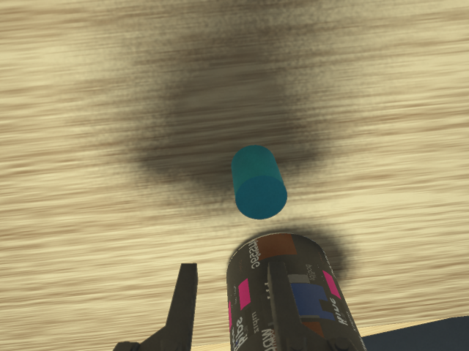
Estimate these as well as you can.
[request] camera to the cylinder at (257, 183) distance pls
(Unit: inches)
[reply] Roughly 7.0 inches from the viewpoint.
[request] What's the planar correction from the current tool axis to the can at (306, 286) in inches?
[reply] Just 1.6 inches right and 1.4 inches down.
[request] How far should the hand move laterally to line up with the cylinder at (257, 183) in inches?
[reply] About 0.5 inches right.
[request] What tool-frame translation puts the tip on the point at (138, 17) in inches?
[reply] The fingertips need to go 1.8 inches left, 3.9 inches up and 2.8 inches forward.
[request] In which direction and by how much should the end effector translate sideways to align with the point at (14, 85) in inches?
[reply] 4.4 inches left, roughly.
[request] Give the depth of the can at (306, 286) relative to the camera. (Unit: inches)
[reply] 7.7 inches or so.
